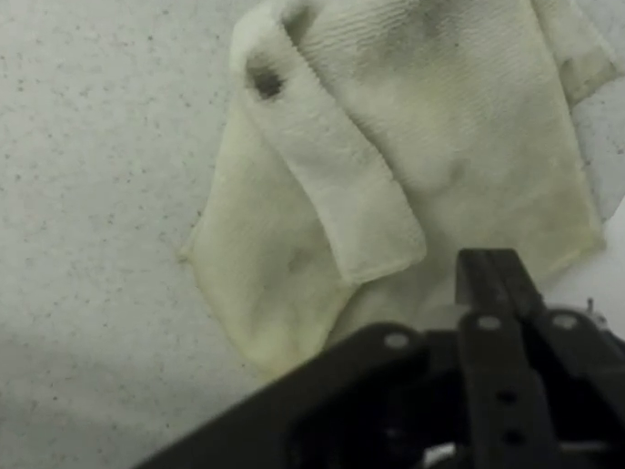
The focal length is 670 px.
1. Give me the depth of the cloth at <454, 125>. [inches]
10.3 inches.
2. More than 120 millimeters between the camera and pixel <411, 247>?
Yes.
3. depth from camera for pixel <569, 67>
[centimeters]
24.6 centimeters.
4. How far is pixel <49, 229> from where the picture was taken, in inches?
11.7 inches.
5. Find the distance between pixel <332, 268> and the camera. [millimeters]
291 millimeters.
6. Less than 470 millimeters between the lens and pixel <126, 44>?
Yes.
